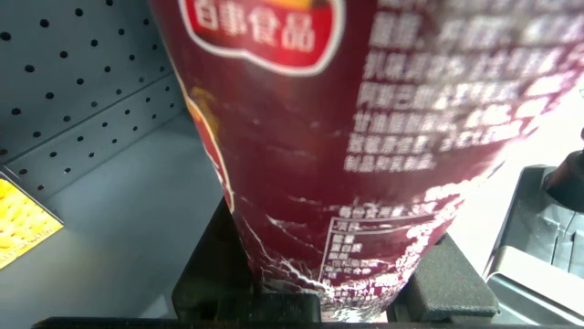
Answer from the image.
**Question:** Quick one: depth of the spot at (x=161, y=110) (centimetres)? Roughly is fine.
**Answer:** Approximately 33 centimetres.

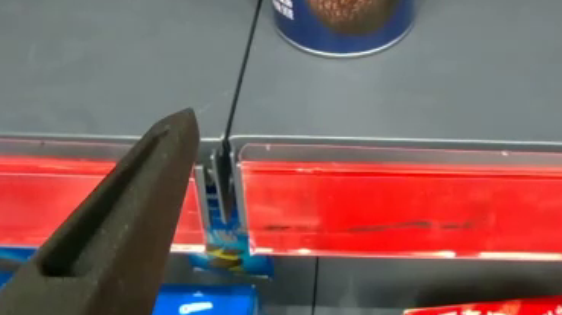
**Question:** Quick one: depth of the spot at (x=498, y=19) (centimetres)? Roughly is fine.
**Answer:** Approximately 22 centimetres.

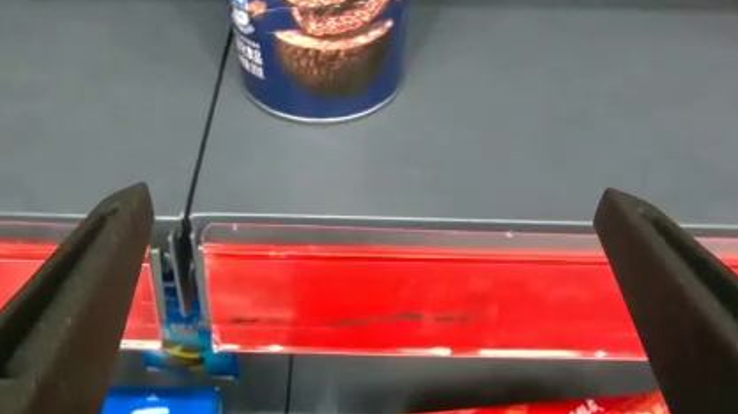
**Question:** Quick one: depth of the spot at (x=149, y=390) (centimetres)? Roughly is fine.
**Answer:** Approximately 45 centimetres.

